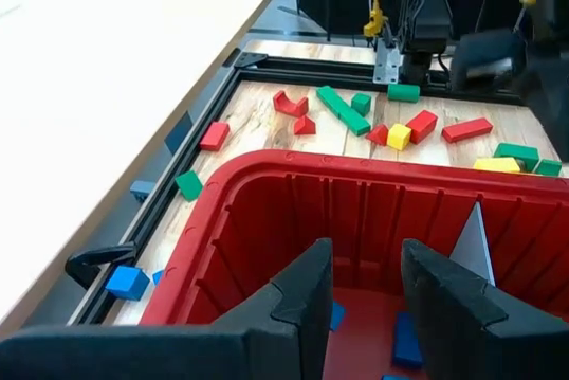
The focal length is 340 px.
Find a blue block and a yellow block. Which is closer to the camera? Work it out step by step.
Blue block: at (129, 281), depth ≈ 40.1 cm
Yellow block: at (400, 131), depth ≈ 58.3 cm
Depths: 40.1 < 58.3
Answer: blue block
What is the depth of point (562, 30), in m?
0.248
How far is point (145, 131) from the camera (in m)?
0.558
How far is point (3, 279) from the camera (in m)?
0.389
